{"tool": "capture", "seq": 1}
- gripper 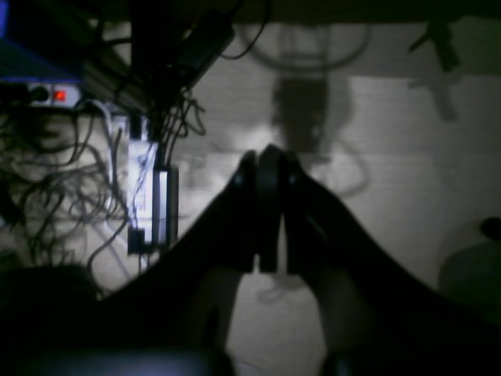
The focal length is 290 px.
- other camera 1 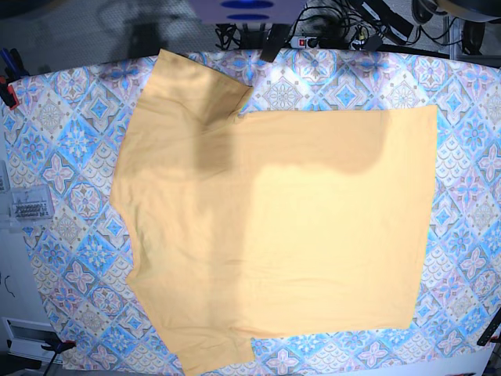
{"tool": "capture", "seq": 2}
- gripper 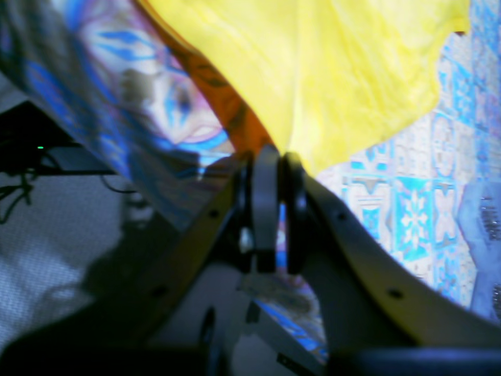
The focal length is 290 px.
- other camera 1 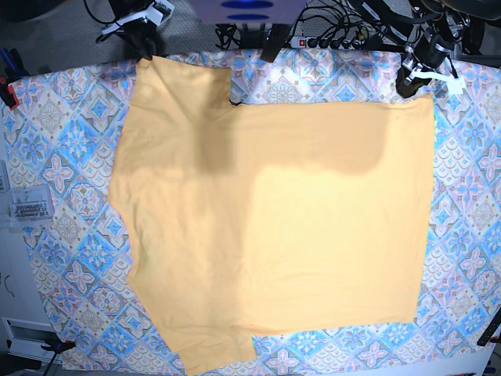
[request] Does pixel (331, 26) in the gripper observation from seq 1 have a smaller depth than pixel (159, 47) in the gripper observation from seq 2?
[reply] no
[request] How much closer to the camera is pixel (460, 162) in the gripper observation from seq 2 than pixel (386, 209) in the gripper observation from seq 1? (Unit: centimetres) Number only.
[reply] 31.4
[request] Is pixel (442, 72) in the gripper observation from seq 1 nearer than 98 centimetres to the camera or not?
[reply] yes
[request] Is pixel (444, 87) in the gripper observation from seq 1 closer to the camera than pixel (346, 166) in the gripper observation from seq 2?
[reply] no
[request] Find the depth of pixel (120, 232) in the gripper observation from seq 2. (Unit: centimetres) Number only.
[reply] 82.1
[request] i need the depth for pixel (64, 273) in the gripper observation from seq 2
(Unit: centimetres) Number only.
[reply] 74.6
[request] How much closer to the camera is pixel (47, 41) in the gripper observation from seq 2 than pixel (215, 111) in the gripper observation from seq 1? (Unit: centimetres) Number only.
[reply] 56.6
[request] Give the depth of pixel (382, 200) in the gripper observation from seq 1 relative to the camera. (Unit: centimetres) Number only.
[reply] 71.2
